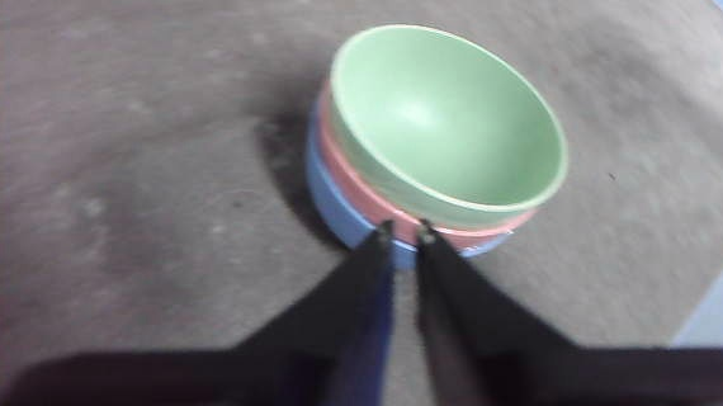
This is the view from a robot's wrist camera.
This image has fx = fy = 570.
Centering the tool tip on the green bowl at (443,116) calls for a sideways translation of 2.8 cm right.
Only counting the approach direction, the green bowl at (443,116) is forward of the fingertip plane by 28.6 cm.
The distance between the lens and the red bowl at (359,190) is 30.6 cm.
